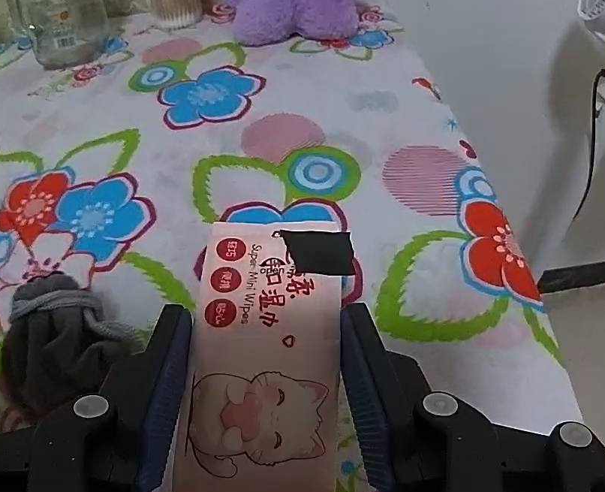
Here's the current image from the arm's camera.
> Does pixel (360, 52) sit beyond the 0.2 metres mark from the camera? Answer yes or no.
yes
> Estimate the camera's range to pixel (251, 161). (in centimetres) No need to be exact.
about 28 centimetres
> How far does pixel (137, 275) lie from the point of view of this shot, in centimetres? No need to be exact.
about 22 centimetres
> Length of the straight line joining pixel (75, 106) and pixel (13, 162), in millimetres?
about 80 millimetres
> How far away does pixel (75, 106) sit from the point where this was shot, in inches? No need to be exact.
about 14 inches
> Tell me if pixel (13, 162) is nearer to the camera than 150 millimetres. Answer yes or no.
no
